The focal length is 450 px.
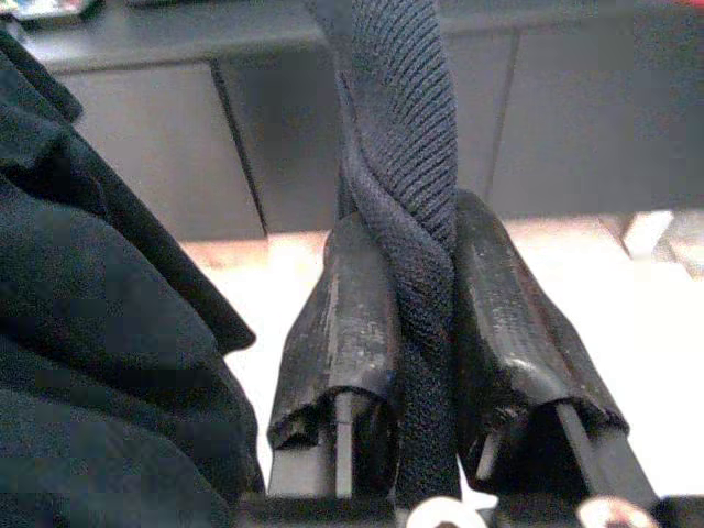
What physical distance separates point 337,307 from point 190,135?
642mm

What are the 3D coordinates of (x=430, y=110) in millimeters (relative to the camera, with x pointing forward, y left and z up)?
(67, -12, 22)

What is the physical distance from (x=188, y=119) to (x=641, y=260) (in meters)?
0.957

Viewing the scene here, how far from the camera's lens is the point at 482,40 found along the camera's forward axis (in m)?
0.505

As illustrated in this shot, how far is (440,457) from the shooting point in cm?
7.0

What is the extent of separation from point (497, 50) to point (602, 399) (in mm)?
541

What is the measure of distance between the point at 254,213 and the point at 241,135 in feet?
0.576

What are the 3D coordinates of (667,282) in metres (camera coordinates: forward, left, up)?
(0.943, -0.676, -0.053)

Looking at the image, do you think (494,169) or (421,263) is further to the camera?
(494,169)

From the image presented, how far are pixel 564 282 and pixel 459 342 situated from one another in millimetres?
1007

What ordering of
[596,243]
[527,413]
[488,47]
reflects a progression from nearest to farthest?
[527,413] → [488,47] → [596,243]

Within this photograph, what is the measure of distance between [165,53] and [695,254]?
3.674 feet

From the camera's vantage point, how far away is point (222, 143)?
25.34 inches

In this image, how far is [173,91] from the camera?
1.879 feet

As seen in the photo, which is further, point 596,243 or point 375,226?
point 596,243

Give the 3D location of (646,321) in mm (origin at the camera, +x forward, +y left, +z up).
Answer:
(884, -592, -129)

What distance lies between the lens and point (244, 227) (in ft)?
2.641

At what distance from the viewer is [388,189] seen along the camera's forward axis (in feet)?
0.233

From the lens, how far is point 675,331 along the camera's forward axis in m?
0.864

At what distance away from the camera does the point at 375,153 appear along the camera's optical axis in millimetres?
72

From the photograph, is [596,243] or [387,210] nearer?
[387,210]

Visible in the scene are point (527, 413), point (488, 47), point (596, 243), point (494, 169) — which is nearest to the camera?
point (527, 413)

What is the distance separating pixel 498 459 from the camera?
0.060 metres
